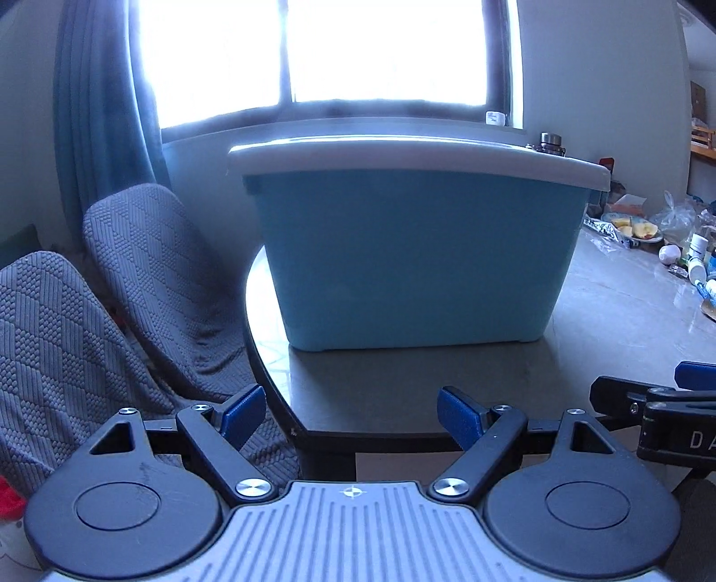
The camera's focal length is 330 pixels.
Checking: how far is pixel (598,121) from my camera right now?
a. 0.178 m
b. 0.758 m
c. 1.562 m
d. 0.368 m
b. 0.758 m
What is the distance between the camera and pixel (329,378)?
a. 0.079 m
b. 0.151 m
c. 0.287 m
c. 0.287 m
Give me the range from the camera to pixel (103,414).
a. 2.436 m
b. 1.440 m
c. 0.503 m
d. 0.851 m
c. 0.503 m
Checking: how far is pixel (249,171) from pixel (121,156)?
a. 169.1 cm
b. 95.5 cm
b. 95.5 cm
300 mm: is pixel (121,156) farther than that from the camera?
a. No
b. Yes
b. Yes
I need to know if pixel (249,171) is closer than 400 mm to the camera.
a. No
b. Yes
b. Yes
